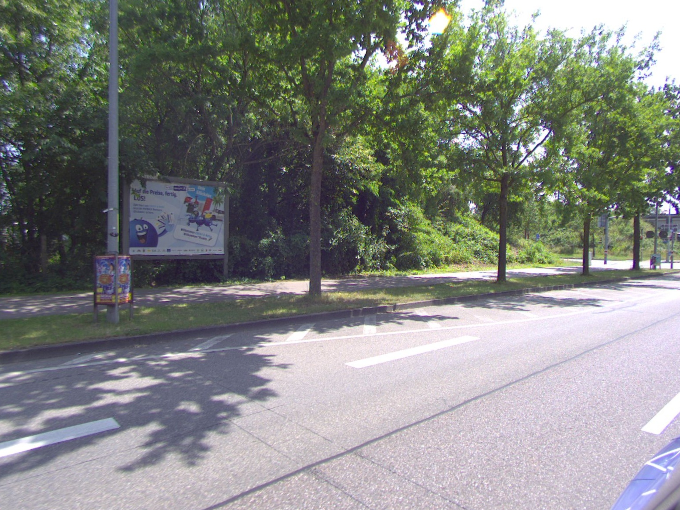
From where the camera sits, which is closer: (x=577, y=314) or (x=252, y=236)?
(x=577, y=314)

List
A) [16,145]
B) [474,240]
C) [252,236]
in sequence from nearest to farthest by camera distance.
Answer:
[16,145] → [252,236] → [474,240]

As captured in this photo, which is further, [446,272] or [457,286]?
[446,272]

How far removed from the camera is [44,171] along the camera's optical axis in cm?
1273

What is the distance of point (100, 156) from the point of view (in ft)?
37.4

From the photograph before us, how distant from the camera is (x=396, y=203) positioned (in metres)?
24.0

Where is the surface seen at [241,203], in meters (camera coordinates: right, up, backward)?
(-4.72, 2.38, -20.57)

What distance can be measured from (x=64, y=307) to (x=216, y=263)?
26.0 ft

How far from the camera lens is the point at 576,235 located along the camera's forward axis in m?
82.7

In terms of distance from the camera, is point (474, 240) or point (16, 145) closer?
point (16, 145)

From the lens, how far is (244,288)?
1326 centimetres

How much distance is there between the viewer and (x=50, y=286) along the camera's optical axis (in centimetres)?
1193

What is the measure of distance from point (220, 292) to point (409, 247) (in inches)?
525

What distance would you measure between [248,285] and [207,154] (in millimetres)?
5164

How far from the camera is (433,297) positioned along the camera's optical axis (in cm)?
1217

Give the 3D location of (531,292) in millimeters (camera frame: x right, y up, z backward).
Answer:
(6648, -1253, -15680)

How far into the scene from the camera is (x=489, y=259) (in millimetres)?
29351

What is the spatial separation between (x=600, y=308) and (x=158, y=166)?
1597 cm

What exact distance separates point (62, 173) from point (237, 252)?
263 inches

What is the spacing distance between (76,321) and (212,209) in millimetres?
8849

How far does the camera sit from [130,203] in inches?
557

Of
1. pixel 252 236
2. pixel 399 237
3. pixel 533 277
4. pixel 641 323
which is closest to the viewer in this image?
pixel 641 323

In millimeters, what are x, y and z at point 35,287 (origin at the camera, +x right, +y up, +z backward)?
(-8700, -903, -11883)
